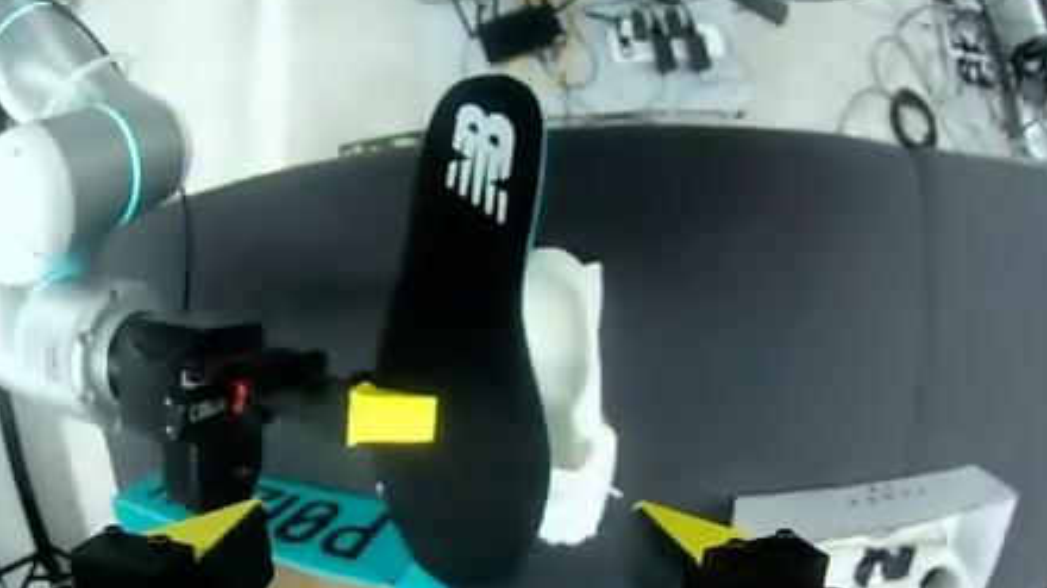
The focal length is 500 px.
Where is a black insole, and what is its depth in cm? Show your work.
Pixel: (465, 498)
Edges: (384, 332), (522, 332)
Size in the image = 522 - 384 = 138 px
Actual size ≈ 6.5 cm
Depth = focal length * actual size / size in the image = 500 * 6.5 / 138 = 23.6 cm
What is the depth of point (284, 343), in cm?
57.6
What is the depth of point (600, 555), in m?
0.502
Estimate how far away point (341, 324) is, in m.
0.552
